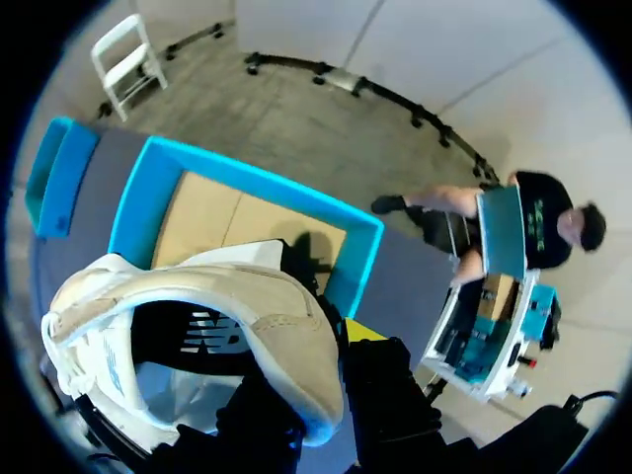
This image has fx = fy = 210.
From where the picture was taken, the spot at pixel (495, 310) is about 0.90 m away.
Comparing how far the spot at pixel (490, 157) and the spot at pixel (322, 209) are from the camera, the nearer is the spot at pixel (322, 209).
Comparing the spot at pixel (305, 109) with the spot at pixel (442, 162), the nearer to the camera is the spot at pixel (305, 109).
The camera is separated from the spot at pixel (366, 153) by 1.27 m.
